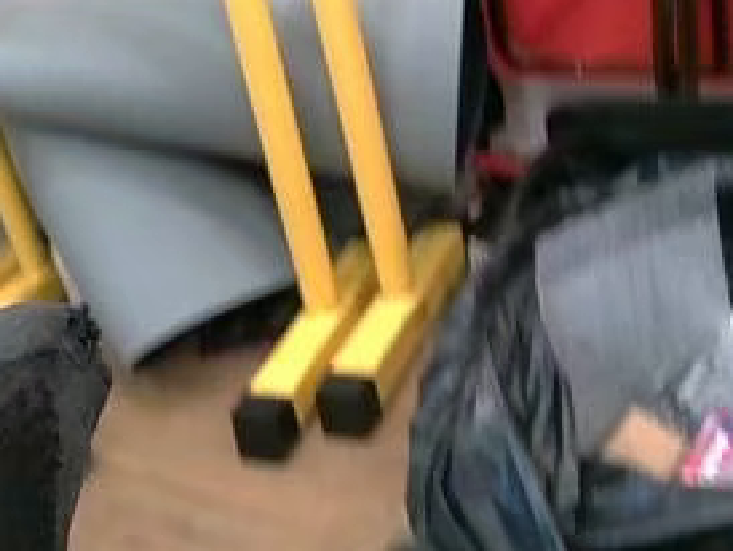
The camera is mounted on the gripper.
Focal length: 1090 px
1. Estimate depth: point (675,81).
Around 109.3 centimeters.
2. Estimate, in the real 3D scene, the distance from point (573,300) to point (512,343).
Around 6.5 centimeters.
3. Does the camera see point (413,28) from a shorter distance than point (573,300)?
No.
